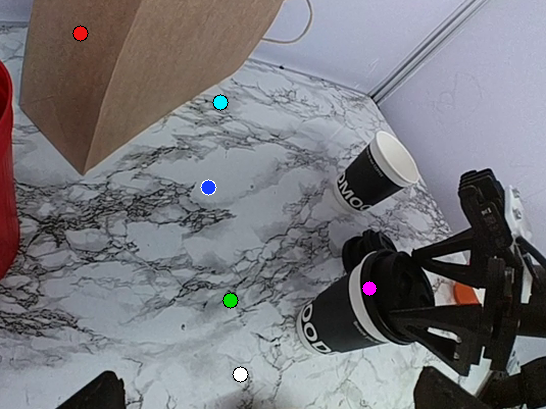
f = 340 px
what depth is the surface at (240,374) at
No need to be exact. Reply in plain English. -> It's 29 cm away.
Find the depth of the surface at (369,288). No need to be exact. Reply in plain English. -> About 27 cm.
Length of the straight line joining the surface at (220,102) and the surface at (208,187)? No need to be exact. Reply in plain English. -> Close to 16 cm.
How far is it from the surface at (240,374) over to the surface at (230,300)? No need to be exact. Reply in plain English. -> My estimate is 7 cm.
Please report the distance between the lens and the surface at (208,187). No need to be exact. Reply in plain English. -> The depth is 39 cm.
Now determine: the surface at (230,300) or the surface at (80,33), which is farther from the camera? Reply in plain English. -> It would be the surface at (230,300).
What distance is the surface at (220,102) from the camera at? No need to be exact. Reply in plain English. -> I'd say 49 cm.
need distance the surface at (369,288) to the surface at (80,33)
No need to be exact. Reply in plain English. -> Roughly 30 cm in a straight line.
